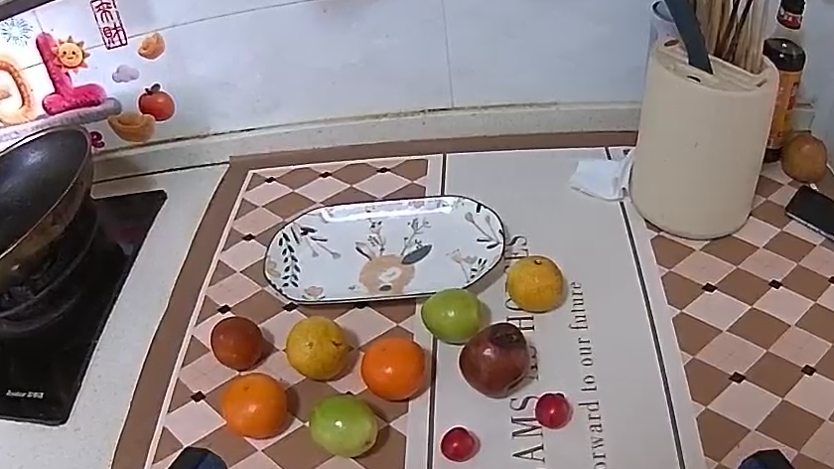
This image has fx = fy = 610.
If this image were mirrored top-to-bottom, would the yellow fruit at [315, 346] then be to the left or right of the dark phone?
left
Would the gripper need to open wider for the cream utensil holder at [701, 125] than for the yellow fruit at [315, 346]?
yes
Does the dark phone appear somewhere other than left of the photo's centre?
yes
If pixels are streamed from the bottom row upward, does the dark phone arrive after the yellow fruit at [315, 346]?
yes
If the robot grabbed at the view's centre and missed the checkered cloth at [789, 355], which way should the next attempt move, right or left?
right
Which of the yellow fruit at [315, 346] or the cream utensil holder at [701, 125] would throw a shadow covering less area if both stood equally far from a single light?
the yellow fruit
